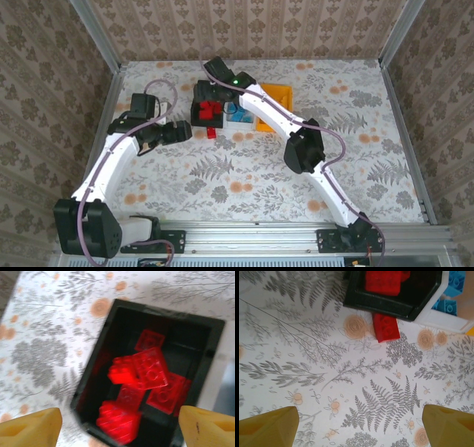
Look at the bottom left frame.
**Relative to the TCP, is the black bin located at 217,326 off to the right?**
yes

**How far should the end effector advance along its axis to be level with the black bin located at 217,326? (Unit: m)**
0.061 m

